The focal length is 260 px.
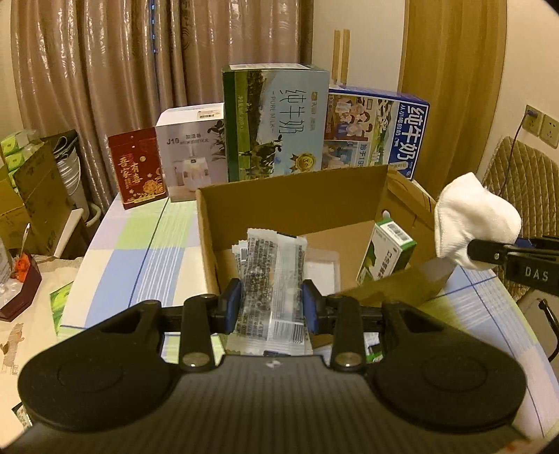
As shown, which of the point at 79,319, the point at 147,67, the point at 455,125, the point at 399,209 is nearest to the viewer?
the point at 79,319

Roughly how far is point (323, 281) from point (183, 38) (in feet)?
4.493

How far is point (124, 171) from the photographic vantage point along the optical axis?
0.484 m

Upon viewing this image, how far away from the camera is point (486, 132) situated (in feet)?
2.339

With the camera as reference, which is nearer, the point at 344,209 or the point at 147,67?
the point at 344,209

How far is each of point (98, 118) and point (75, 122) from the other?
6.11 inches

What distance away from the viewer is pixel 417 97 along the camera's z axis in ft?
1.832

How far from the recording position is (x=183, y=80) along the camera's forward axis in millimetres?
1205

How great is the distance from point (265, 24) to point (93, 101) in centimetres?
103.5

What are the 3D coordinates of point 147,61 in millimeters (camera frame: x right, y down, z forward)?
(-658, -841, 1056)

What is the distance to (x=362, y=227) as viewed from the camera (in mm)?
499

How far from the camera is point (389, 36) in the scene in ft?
1.819

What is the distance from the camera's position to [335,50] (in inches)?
34.35

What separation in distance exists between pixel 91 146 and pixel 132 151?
111.7 centimetres

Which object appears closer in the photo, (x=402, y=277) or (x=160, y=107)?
(x=402, y=277)

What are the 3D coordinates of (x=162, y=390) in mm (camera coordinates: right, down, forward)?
(-25, 39, 47)

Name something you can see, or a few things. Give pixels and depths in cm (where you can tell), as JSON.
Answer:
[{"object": "flat white packet", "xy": [321, 269], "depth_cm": 41.5}, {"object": "blue milk box", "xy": [374, 133], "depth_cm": 56.8}, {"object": "green milk carton box", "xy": [276, 122], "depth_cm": 48.7}, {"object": "red box", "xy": [138, 168], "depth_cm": 49.8}, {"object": "green-and-white small carton", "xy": [386, 251], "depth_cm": 31.5}, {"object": "clear snack packet", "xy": [273, 279]}]

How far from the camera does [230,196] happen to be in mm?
384
